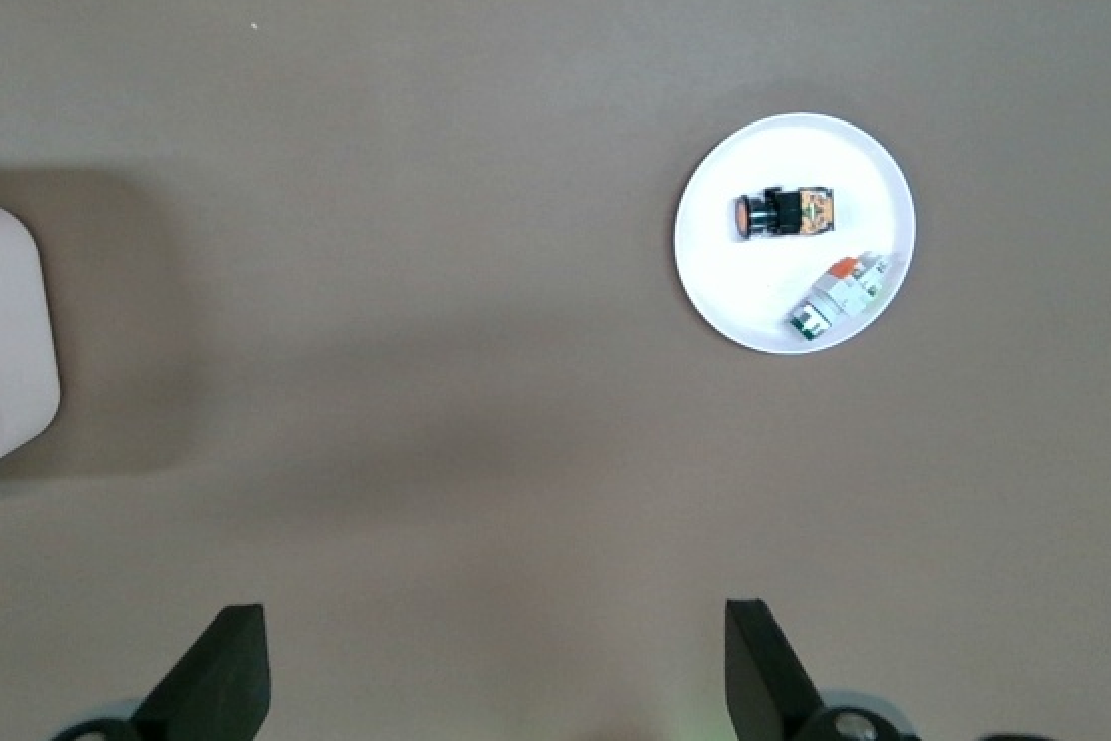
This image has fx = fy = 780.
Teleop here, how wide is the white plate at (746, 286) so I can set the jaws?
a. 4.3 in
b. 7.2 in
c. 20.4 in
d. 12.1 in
b. 7.2 in
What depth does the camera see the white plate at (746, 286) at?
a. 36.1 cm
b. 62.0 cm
b. 62.0 cm
